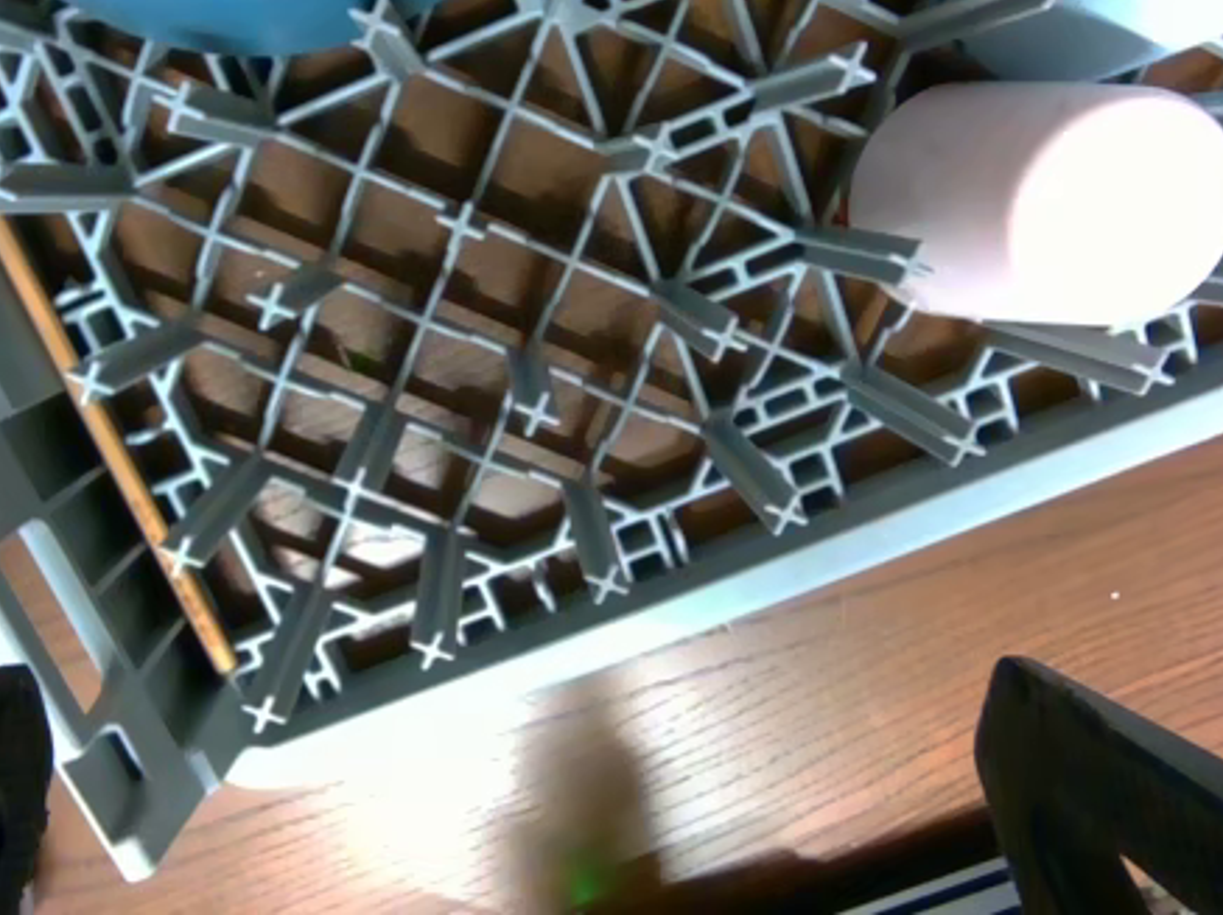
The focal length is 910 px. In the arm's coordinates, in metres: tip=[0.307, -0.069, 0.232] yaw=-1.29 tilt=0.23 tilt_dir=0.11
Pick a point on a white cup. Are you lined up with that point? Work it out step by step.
White cup: at (1059, 186)
Spot straight below the gripper: (494, 372)
Gap right in the image ≈ 0.134 m
Gap up in the image ≈ 0.062 m
Image right, in the arm's axes = (cos(yaw), sin(yaw)) = (cos(-1.29), sin(-1.29)) = (0.277, -0.961)
Image up, in the arm's axes = (-sin(yaw), cos(yaw)) = (0.961, 0.277)
Move = gap right · image right + gap up · image up = 0.134 · (0.277, -0.961) + 0.062 · (0.961, 0.277) = (0.097, -0.112) m
Goal = tip + move = (0.307, -0.069) + (0.097, -0.112) = (0.404, -0.181) m
Distance to move = √(0.097² + (-0.112)²) = 0.148 m
Lined up (within 0.02 m)? 0.148 ≥ 0.02, so no
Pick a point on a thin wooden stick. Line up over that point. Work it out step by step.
Thin wooden stick: at (130, 493)
Spot straight below the gripper: (494, 372)
Gap right in the image ≈ -0.128 m
Gap up in the image ≈ -0.041 m
Image right, in the arm's axes = (cos(yaw), sin(yaw)) = (cos(-1.29), sin(-1.29)) = (0.277, -0.961)
Image up, in the arm's axes = (-sin(yaw), cos(yaw)) = (0.961, 0.277)
Move = gap right · image right + gap up · image up = -0.128 · (0.277, -0.961) + (-0.041) · (0.961, 0.277) = (-0.075, 0.112) m
Goal = tip + move = (0.307, -0.069) + (-0.075, 0.112) = (0.232, 0.043) m
Distance to move = √((-0.075)² + 0.112²) = 0.135 m
Already lined up (within 0.02 m)? 0.135 ≥ 0.02, so no
